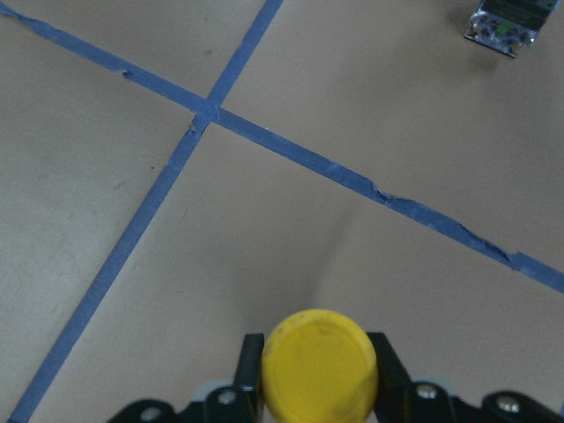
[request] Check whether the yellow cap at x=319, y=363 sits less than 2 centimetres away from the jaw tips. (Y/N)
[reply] N
